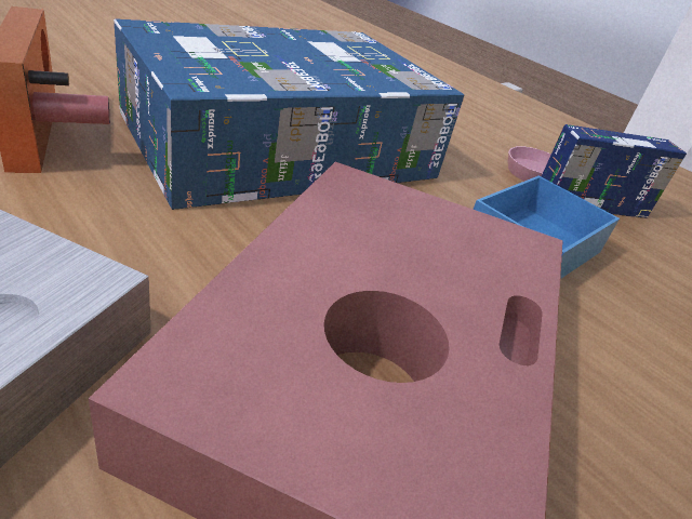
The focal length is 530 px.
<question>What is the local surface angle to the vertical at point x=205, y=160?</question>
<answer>0 degrees</answer>
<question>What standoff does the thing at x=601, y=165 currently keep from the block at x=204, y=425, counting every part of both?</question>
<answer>13 cm</answer>
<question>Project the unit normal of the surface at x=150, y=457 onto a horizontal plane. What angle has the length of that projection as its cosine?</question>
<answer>0 degrees</answer>
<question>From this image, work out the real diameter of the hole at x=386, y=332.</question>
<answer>5 cm</answer>
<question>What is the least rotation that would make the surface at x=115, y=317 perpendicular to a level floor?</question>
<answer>0 degrees</answer>
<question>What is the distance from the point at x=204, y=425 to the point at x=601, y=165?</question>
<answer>37 cm</answer>
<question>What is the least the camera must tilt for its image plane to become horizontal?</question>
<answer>54 degrees</answer>
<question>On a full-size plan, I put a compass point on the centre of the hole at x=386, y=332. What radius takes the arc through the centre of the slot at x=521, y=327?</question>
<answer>6 cm</answer>
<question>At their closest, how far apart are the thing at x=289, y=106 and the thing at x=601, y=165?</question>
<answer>9 cm</answer>
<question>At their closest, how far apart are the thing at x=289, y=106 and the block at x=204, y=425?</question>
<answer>3 cm</answer>
